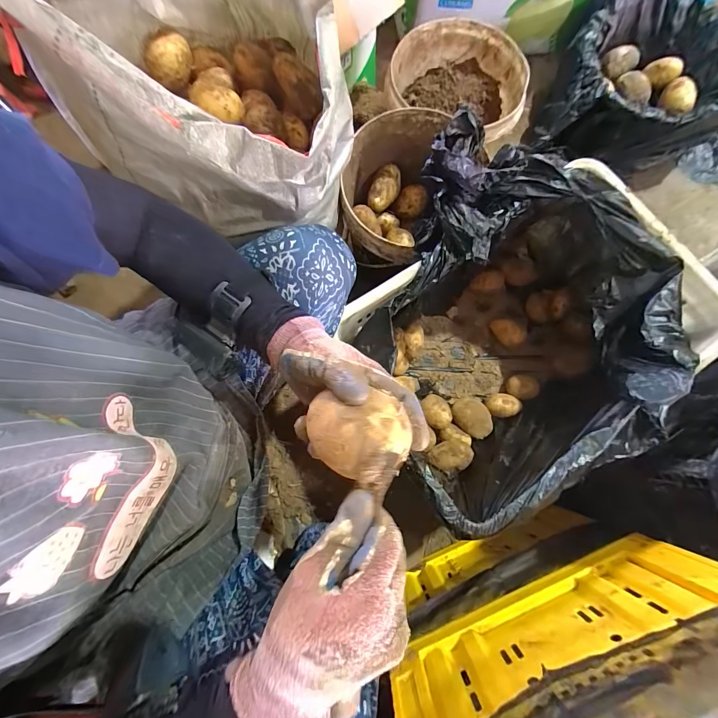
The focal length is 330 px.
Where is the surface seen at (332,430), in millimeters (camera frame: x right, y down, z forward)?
(-18, 49, 226)

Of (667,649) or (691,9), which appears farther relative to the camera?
(691,9)

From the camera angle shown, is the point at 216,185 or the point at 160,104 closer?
the point at 160,104

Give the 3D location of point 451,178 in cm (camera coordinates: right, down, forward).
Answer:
(12.6, -24.7, 45.2)

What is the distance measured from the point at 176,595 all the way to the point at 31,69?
1.701ft

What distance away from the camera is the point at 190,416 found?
0.326m

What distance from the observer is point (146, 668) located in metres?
0.214

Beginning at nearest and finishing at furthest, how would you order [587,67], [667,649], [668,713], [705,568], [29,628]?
[29,628], [668,713], [667,649], [705,568], [587,67]

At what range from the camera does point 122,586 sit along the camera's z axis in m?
0.310

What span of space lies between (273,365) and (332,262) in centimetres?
12.9

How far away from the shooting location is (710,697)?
0.838 ft

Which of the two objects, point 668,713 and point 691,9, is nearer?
point 668,713

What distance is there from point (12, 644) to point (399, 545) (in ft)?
0.751

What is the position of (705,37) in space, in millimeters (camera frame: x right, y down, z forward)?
(823, -762, 784)

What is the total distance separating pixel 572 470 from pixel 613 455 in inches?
2.49

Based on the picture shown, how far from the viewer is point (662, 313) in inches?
19.35

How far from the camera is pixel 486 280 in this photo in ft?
2.451

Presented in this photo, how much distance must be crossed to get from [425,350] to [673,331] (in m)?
0.407

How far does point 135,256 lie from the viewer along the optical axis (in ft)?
0.996

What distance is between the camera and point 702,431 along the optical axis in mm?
478

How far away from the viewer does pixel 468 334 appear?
2.525ft

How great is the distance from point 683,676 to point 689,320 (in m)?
0.490

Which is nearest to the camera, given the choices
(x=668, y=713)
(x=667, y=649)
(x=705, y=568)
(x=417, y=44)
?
(x=668, y=713)
